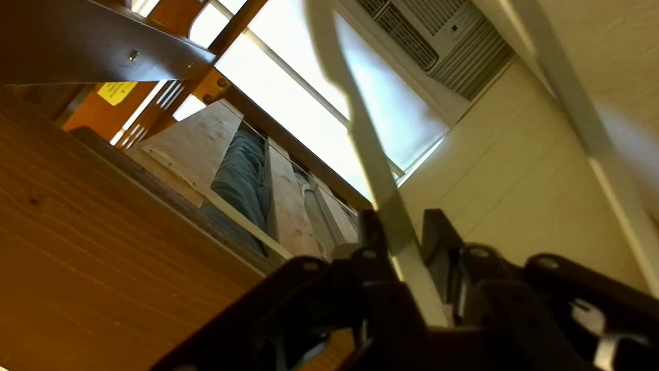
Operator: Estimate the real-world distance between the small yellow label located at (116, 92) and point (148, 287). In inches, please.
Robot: 26.4 inches
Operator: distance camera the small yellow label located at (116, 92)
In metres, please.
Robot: 0.727 metres
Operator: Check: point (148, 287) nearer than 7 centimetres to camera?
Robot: nope
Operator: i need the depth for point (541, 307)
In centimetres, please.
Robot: 9.5 centimetres
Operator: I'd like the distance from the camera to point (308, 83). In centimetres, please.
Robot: 117.4 centimetres
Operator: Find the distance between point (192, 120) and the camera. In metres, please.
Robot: 0.553 metres
